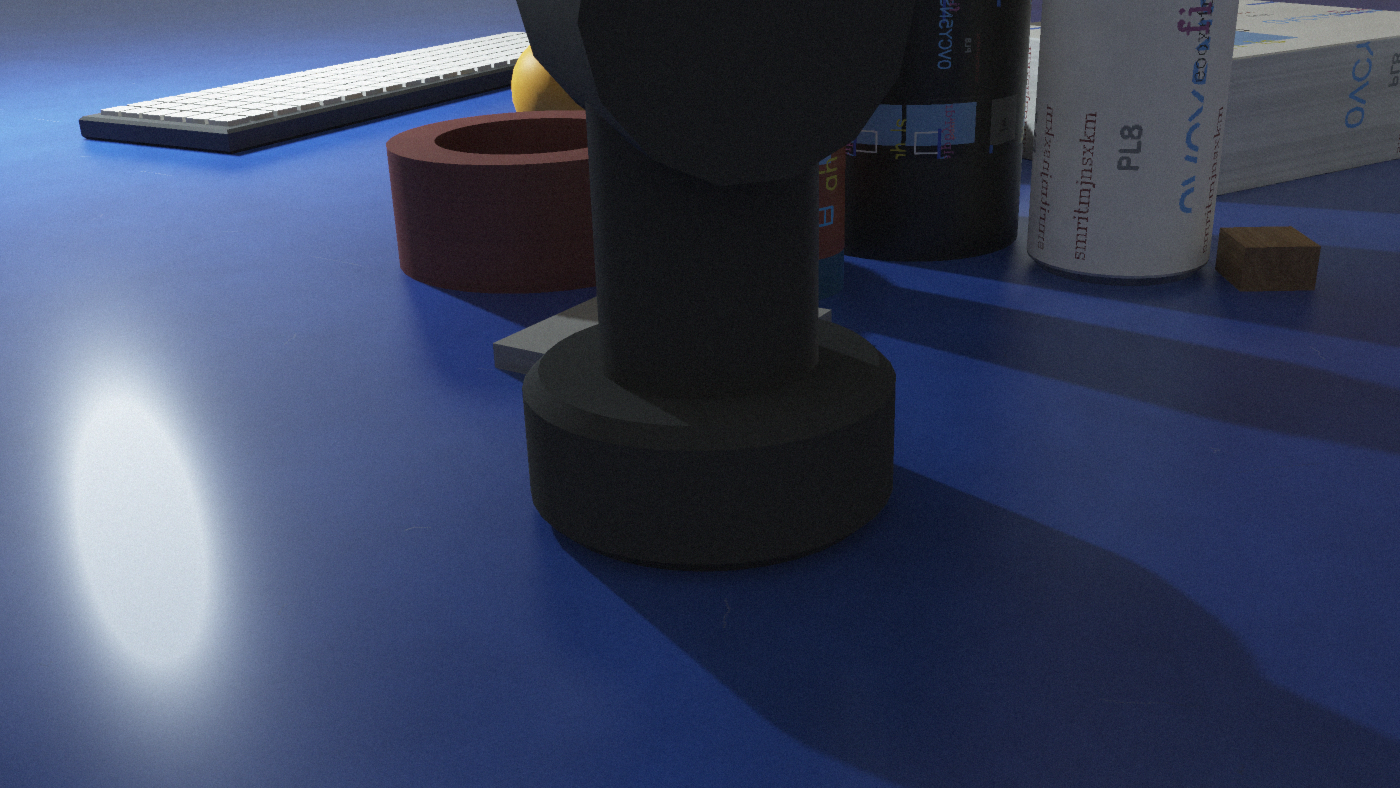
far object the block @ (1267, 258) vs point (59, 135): point (59, 135)
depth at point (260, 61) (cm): 114.4
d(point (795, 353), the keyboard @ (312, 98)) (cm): 61.9
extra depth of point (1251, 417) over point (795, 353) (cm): 6.4
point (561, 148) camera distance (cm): 56.6
